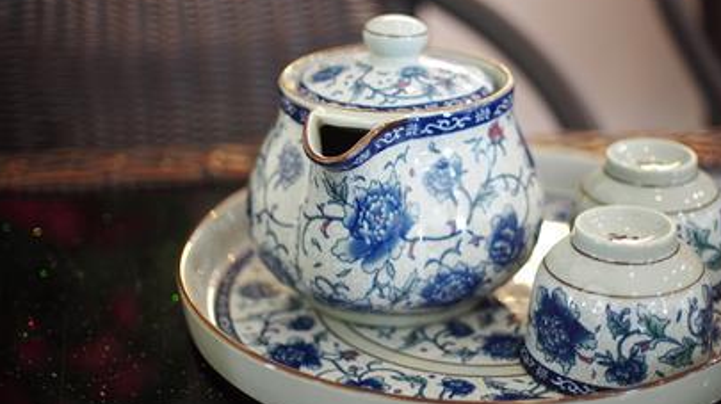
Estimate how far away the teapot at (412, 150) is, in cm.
50.5
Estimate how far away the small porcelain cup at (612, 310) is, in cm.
46.1
